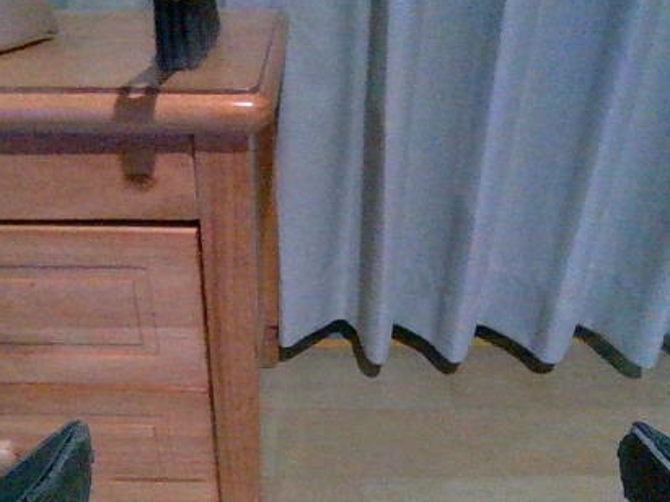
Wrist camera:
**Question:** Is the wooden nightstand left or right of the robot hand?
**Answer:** left

